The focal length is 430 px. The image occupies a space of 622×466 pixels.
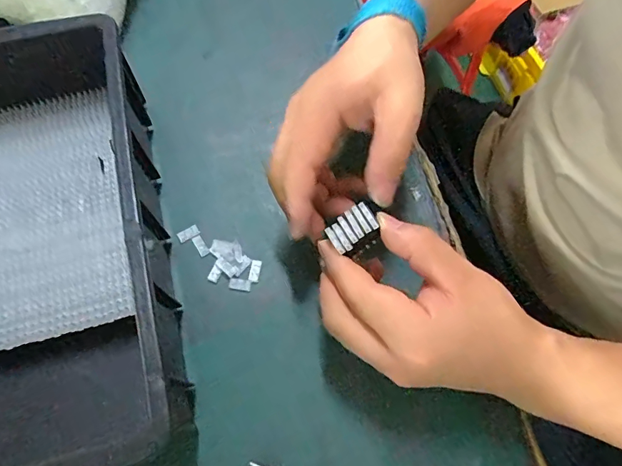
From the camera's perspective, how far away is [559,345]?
0.238 m

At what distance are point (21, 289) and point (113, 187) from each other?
8.8 cm

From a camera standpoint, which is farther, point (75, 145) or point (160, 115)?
point (160, 115)

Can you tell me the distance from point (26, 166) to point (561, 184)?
1.301ft

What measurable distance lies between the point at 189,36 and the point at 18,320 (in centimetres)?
29.0

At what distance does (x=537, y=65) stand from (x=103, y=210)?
1240mm

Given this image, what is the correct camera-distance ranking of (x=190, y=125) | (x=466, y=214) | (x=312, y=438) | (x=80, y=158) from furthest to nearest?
1. (x=466, y=214)
2. (x=190, y=125)
3. (x=80, y=158)
4. (x=312, y=438)

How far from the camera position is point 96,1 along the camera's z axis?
1.238 feet

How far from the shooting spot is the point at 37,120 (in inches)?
12.92

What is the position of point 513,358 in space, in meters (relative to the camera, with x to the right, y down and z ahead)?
(0.108, 0.067, 0.226)

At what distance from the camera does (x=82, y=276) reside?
0.281m

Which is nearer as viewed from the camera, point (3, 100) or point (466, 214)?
point (3, 100)

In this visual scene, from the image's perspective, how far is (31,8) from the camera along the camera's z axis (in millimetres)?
370

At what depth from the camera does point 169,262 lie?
0.317 m

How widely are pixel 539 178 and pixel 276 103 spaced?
22.6 cm

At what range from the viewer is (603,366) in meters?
0.236

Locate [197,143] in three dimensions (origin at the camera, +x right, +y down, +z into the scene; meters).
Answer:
(-0.096, -0.075, 0.359)

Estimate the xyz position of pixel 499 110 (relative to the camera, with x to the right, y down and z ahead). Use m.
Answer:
(0.225, -0.146, 0.505)

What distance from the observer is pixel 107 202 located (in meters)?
0.299

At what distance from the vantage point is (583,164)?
0.970 ft

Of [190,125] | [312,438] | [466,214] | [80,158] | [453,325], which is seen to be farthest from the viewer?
[466,214]

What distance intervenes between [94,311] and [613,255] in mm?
358

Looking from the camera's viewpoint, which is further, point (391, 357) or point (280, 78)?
point (280, 78)
